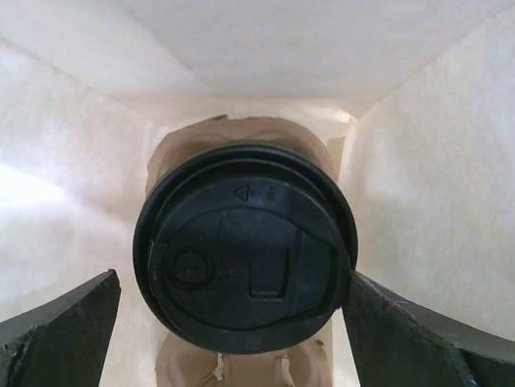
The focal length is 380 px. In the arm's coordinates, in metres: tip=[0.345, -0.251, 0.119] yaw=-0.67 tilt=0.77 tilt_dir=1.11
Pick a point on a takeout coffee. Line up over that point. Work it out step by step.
Takeout coffee: at (244, 244)
Going straight down, the gripper lands at: (226, 275)
Offset right in the image ≈ 0.010 m
Offset up in the image ≈ 0.015 m
Image right, in the arm's axes = (cos(yaw), sin(yaw)) = (cos(-0.67), sin(-0.67)) = (0.784, -0.621)
Image up, in the arm's axes = (-sin(yaw), cos(yaw)) = (0.621, 0.784)
Move = offset right × image right + offset up × image up = 0.010 × (0.784, -0.621) + 0.015 × (0.621, 0.784) = (0.017, 0.006) m
New position = tip + move = (0.345, -0.251) + (0.017, 0.006) = (0.362, -0.245) m
Distance to move = √(0.017² + 0.006²) = 0.018 m
Lined up before moving (within 0.02 m)? 0.018 < 0.02, so yes
